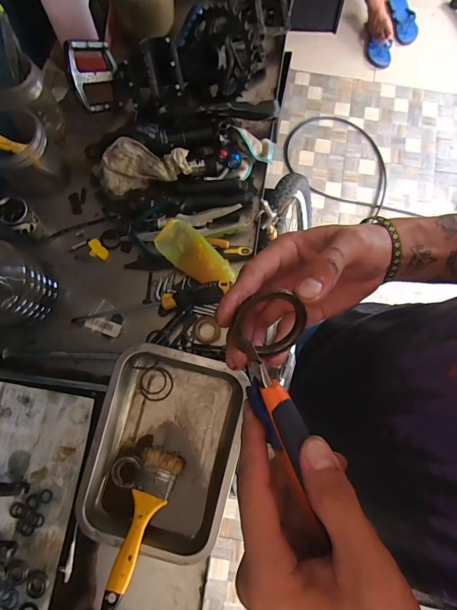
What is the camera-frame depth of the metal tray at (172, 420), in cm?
46.7
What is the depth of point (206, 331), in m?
0.511
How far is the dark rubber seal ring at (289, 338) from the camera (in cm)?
23.0
